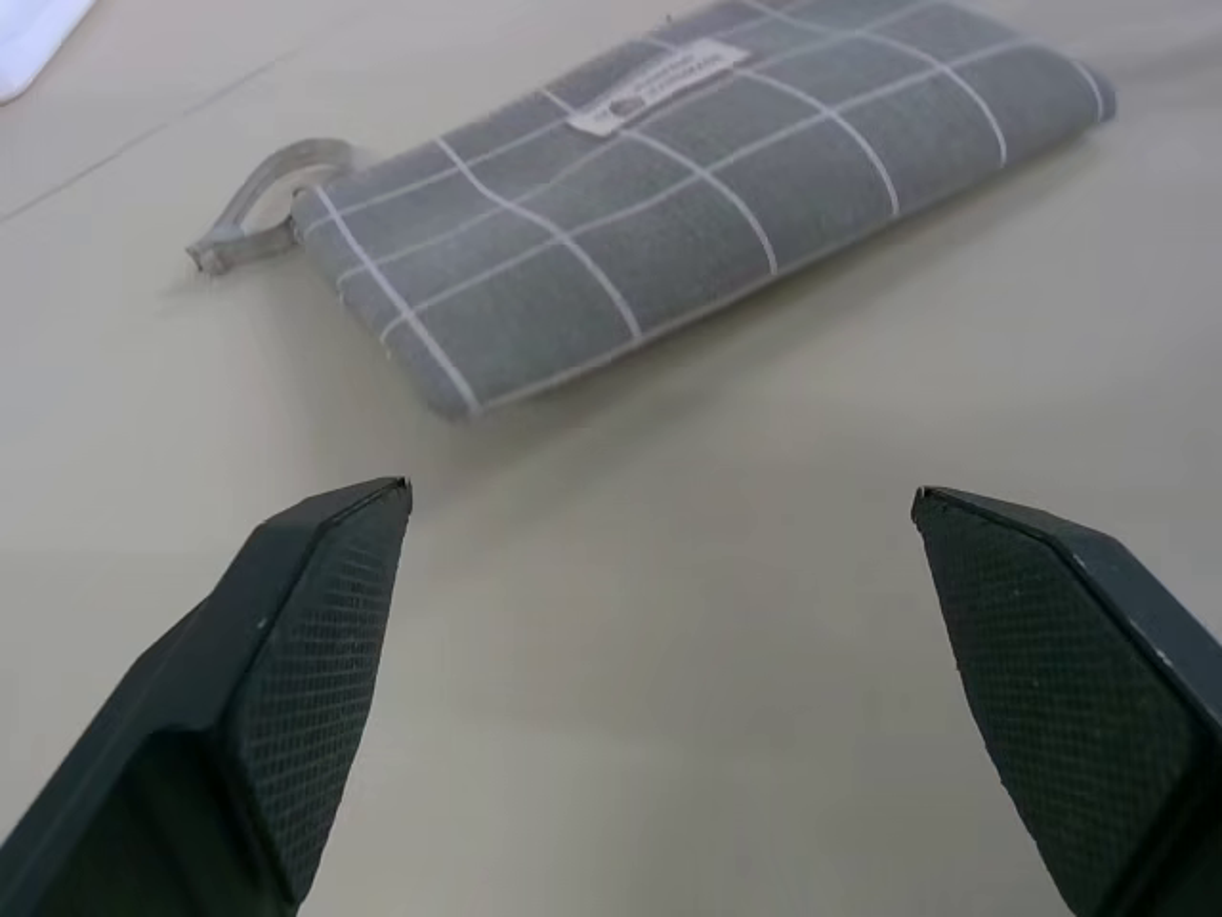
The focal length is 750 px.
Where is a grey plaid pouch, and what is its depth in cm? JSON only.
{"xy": [527, 247], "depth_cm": 17.9}
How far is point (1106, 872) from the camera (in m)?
0.064
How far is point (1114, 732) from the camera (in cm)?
6.3
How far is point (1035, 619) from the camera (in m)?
0.074
